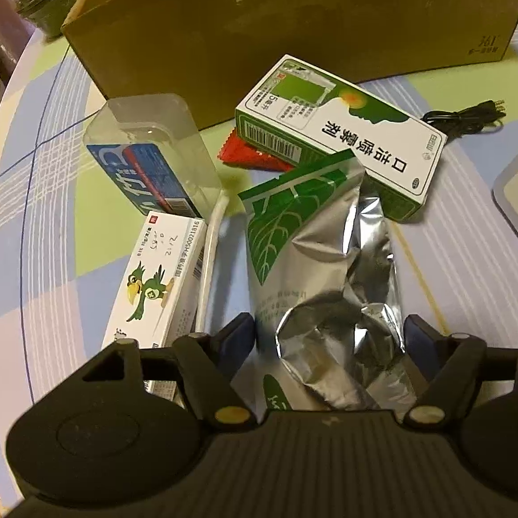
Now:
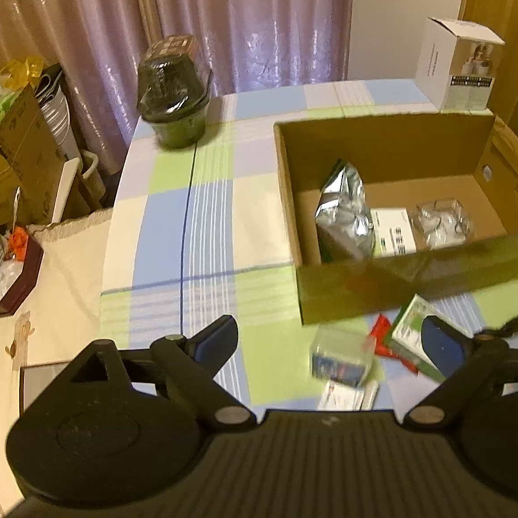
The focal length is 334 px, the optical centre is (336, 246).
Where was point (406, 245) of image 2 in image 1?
hidden
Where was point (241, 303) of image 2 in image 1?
[80, 149]
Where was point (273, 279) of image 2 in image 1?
hidden
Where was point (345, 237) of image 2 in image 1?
hidden
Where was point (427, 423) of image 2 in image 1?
on the gripper
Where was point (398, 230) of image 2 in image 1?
hidden
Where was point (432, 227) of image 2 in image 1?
hidden
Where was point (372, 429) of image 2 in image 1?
on the gripper
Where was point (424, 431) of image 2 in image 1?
on the gripper
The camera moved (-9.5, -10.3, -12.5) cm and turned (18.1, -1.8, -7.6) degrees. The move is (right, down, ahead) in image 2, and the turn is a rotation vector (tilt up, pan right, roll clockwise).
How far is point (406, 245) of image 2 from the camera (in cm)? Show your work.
Match in image 1: hidden, so can't triangulate
Depth ≈ 41.3 cm
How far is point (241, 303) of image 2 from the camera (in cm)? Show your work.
Match in image 1: (80, 149)
Lens distortion: too large to triangulate
Depth ≈ 36.2 cm
